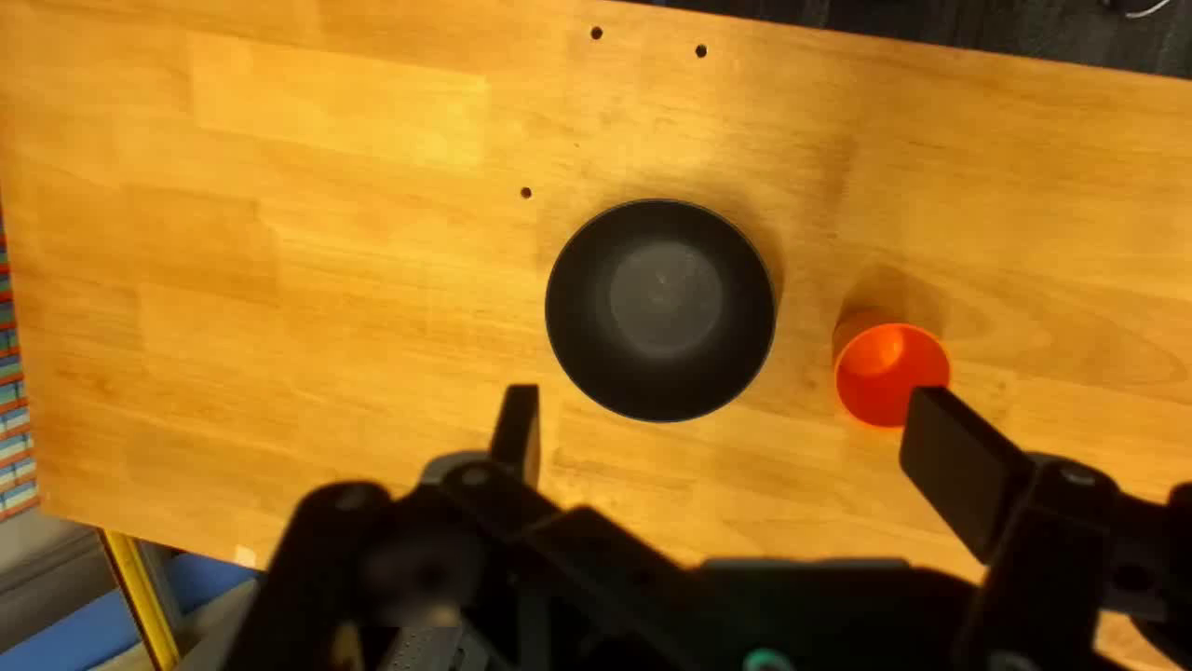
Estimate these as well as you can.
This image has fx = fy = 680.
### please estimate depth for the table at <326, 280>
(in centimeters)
Approximately 63.0 cm

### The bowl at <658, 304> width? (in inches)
Approximately 6.8 in

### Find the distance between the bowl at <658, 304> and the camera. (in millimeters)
Approximately 572 mm

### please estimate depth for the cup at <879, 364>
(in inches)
Approximately 21.7 in

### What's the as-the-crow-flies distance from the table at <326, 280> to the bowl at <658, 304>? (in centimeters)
Approximately 30.8 cm

